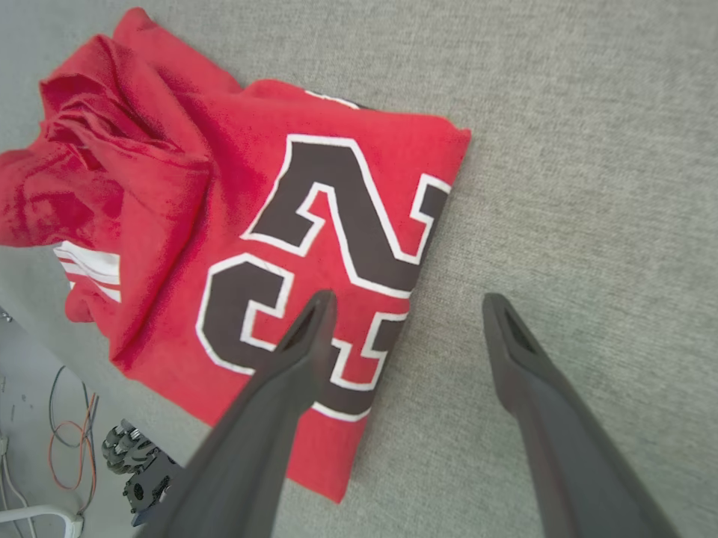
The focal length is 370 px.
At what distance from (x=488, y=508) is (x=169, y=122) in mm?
196

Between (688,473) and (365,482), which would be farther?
(365,482)

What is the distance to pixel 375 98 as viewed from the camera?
14.7 cm

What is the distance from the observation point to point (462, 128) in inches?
5.10

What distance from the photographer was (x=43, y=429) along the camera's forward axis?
3.639ft

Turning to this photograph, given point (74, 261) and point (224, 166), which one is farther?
point (74, 261)

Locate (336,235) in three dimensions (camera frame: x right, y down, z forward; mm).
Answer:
(-7, -11, 122)

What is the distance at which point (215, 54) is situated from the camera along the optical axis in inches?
7.59

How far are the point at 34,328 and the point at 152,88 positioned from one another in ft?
0.944

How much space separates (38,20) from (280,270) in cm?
36.3

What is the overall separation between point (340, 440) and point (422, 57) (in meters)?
0.148

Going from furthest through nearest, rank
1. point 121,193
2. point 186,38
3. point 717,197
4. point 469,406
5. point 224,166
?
point 186,38
point 121,193
point 224,166
point 469,406
point 717,197

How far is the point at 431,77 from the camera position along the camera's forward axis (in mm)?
136

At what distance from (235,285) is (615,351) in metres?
0.125

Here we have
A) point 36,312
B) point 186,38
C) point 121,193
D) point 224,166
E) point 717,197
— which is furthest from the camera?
point 36,312

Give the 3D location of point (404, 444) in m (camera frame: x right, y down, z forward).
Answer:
(0.018, 0.070, 0.145)

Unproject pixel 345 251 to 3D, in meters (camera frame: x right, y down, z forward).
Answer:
(-0.004, -0.006, 0.121)

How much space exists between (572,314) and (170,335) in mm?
156

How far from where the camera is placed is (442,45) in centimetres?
13.4

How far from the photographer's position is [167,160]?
144mm

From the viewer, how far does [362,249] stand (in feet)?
0.392

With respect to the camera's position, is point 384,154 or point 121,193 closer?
point 384,154

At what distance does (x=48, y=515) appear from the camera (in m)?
0.992
